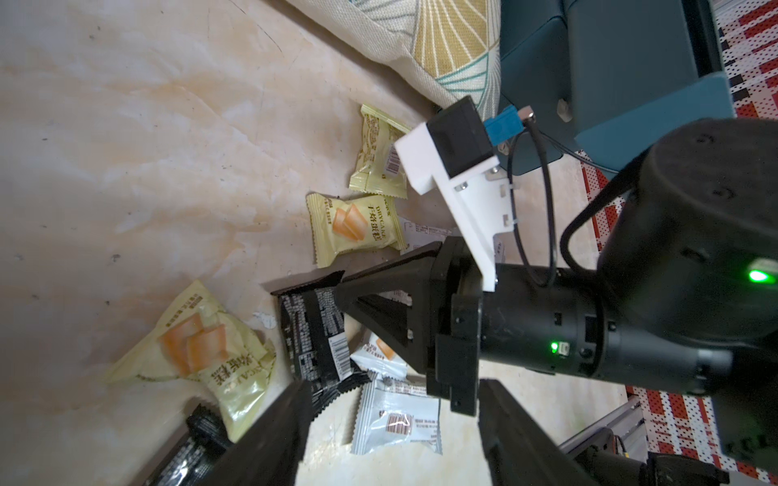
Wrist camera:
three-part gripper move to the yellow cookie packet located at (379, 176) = left 1.2 centimetres, up 2.6 centimetres, forward 17.6 centimetres
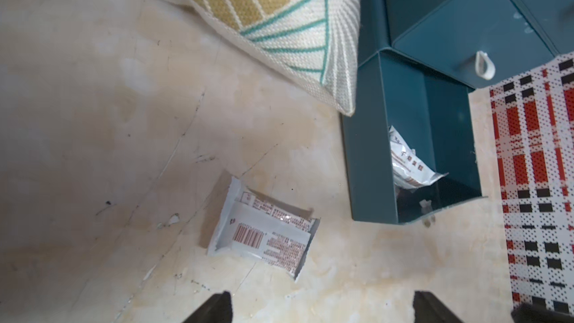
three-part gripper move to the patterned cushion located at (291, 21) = left 1.4 centimetres, up 10.2 centimetres, forward 7.0 centimetres
